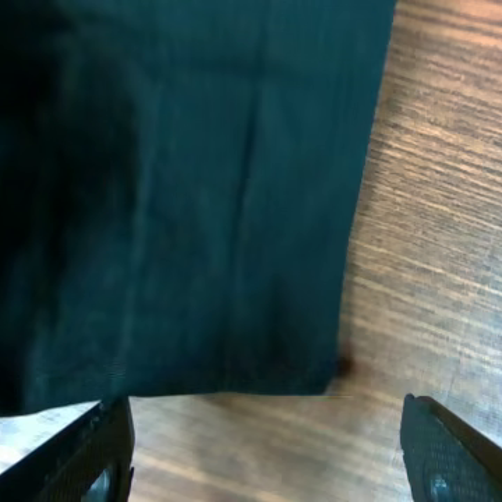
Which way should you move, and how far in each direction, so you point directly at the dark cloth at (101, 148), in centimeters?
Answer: 4.3 cm left, 4.8 cm up
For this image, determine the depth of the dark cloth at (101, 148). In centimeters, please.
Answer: about 11.1 cm
